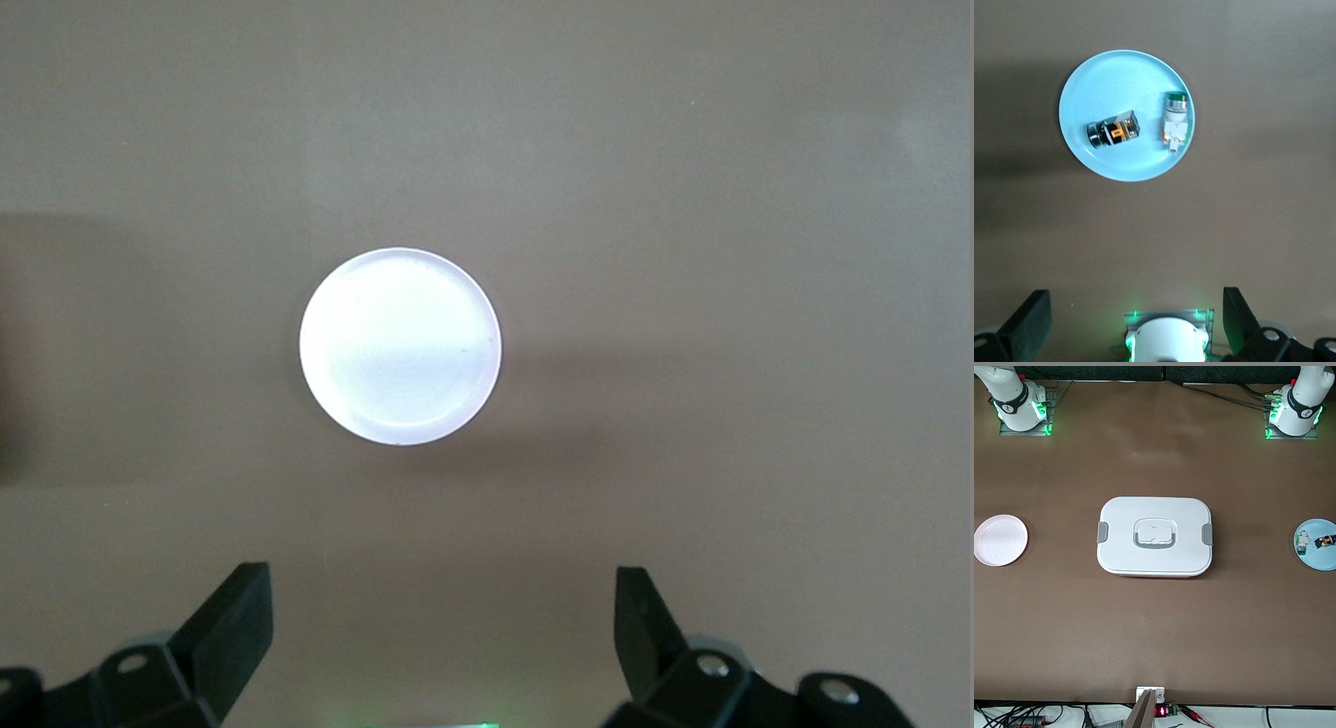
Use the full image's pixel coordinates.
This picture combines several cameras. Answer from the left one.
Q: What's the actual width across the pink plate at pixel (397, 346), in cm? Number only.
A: 18.6
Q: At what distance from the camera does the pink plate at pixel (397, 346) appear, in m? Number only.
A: 0.558
